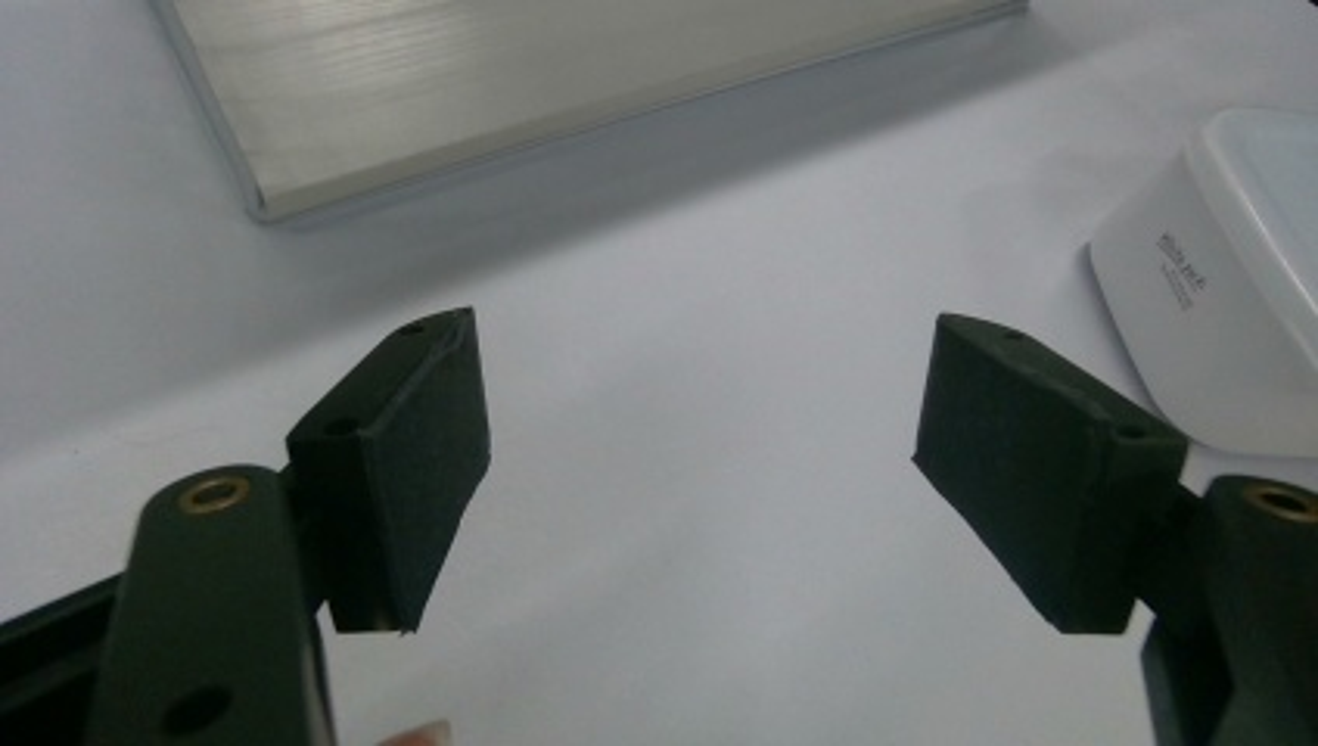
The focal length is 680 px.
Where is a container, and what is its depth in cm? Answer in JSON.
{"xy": [1223, 281], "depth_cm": 20.6}
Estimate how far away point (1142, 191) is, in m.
0.242
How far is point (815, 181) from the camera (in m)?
0.268
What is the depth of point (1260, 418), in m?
0.210
